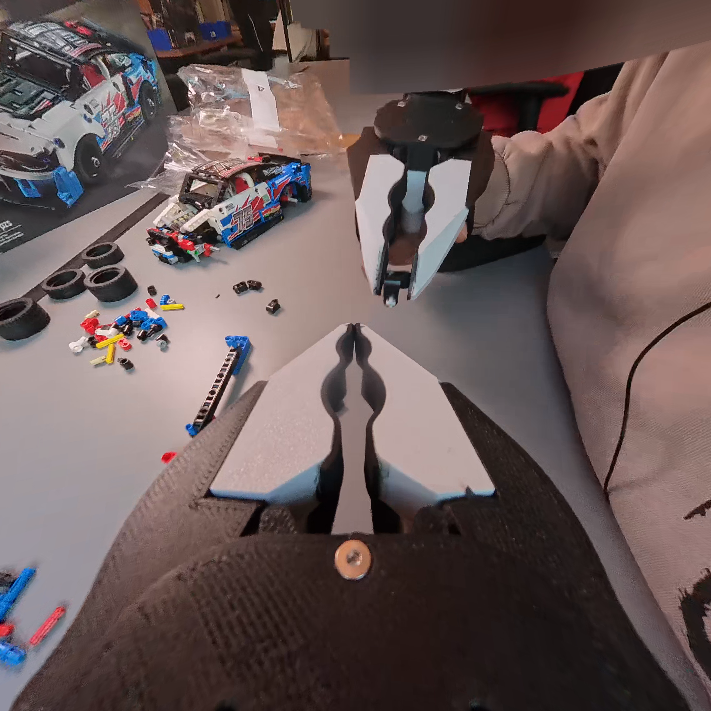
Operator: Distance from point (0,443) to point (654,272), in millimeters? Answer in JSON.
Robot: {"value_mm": 463}
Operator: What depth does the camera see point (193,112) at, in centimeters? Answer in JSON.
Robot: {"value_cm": 46.5}
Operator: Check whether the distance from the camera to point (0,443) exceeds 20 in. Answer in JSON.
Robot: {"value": false}
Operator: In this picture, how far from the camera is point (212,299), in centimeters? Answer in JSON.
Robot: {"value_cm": 32.9}
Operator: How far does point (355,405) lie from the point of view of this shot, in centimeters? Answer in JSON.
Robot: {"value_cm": 23.4}
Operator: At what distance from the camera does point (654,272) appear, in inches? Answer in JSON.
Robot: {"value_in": 6.8}
